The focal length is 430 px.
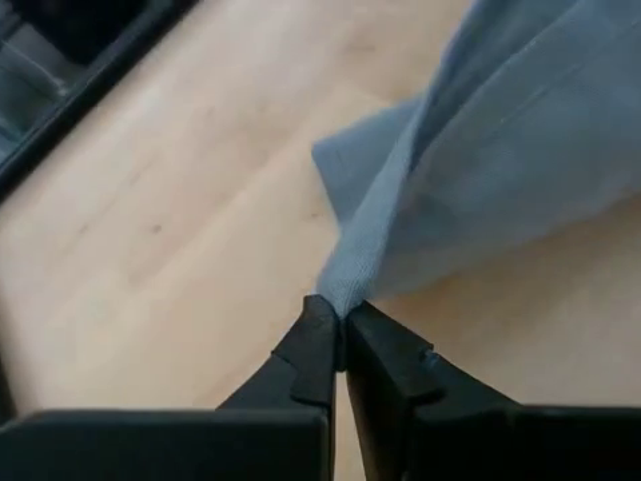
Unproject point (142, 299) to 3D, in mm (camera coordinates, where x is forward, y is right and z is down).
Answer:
(266, -113, 38)

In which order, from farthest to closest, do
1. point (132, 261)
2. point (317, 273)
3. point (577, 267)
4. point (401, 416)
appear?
point (132, 261) → point (317, 273) → point (577, 267) → point (401, 416)

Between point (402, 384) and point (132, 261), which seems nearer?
point (402, 384)

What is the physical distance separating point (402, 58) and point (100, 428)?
0.285m

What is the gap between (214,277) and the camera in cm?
25.5

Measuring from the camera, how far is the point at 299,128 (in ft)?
0.921

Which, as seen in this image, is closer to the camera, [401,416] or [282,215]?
[401,416]

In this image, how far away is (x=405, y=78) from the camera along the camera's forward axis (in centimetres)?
27.0

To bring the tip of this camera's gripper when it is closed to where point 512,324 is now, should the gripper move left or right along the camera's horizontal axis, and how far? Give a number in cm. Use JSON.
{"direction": "right", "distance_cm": 8.0}

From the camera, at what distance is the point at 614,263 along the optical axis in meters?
0.189

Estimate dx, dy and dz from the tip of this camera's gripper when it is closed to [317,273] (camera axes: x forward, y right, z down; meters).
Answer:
(0.124, -0.005, -0.003)

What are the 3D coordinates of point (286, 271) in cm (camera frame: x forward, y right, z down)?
(24.1, -1.9, 1.8)

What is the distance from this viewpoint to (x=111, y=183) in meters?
0.322

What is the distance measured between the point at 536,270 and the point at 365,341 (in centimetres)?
14.9

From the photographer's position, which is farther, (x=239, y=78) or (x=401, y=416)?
(x=239, y=78)

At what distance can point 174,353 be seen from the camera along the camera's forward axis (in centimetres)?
24.2

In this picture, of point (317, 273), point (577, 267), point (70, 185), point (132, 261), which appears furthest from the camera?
point (70, 185)

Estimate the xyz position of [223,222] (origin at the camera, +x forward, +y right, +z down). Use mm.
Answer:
(270, -61, -11)

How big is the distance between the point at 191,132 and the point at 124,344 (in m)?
0.156

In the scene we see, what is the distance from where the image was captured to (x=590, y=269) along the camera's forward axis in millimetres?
192

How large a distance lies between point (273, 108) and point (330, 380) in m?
0.259

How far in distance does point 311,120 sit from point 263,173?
4.6 centimetres

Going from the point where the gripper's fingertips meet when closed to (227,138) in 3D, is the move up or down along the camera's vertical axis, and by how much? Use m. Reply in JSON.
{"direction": "up", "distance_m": 0.092}

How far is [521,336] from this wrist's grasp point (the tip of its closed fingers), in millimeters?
118

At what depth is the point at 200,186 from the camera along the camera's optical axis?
0.289 m

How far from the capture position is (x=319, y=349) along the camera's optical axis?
0.244ft

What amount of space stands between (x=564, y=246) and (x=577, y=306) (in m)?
0.027
